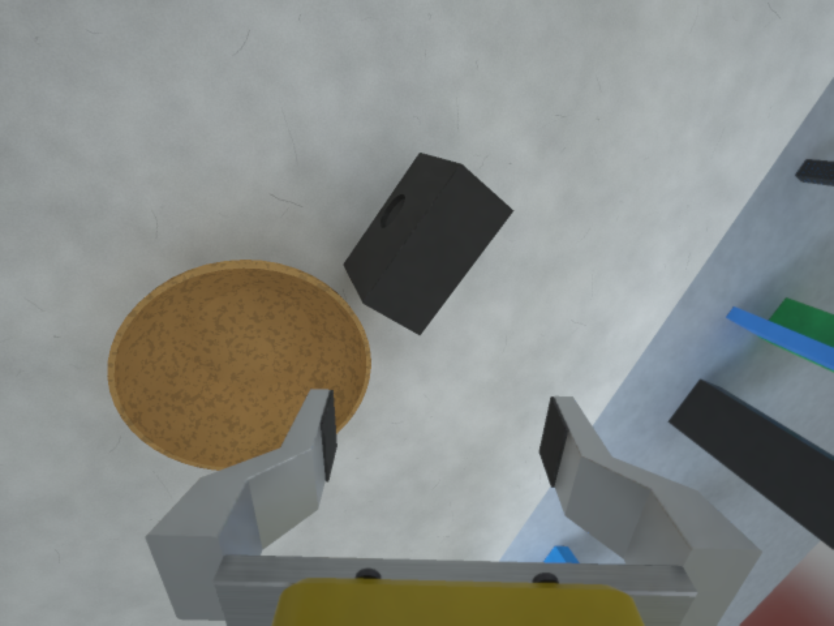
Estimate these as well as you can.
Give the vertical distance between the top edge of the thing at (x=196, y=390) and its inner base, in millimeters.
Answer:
37
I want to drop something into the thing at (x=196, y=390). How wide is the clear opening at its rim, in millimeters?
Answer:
108
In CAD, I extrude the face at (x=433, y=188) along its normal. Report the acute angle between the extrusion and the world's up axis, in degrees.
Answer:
89
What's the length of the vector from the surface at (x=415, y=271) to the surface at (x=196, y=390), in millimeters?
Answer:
135
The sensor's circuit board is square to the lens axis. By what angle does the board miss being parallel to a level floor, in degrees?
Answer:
31
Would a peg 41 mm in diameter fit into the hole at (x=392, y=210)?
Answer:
no
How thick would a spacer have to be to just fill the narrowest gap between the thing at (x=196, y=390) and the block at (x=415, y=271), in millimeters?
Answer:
7
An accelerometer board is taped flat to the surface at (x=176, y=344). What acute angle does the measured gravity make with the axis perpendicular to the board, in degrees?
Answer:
43
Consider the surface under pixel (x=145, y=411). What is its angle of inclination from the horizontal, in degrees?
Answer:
71
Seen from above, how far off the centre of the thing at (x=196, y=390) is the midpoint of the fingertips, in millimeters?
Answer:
67
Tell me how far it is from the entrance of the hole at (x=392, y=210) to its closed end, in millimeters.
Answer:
3
